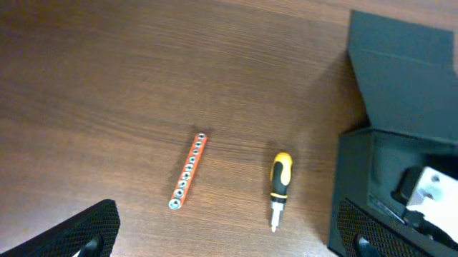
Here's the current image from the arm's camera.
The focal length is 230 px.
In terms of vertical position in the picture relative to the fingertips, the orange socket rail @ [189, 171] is further up.
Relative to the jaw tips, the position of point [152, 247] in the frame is lower.
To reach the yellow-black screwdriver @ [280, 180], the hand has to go right.
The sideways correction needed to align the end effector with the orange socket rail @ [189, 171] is 6.1 centimeters to the left.
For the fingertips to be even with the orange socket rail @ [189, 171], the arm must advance 21.6 centimeters.
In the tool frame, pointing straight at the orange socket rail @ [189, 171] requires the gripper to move down.
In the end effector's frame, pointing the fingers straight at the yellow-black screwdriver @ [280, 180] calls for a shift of 7.5 centimeters to the right and 14.9 centimeters down.
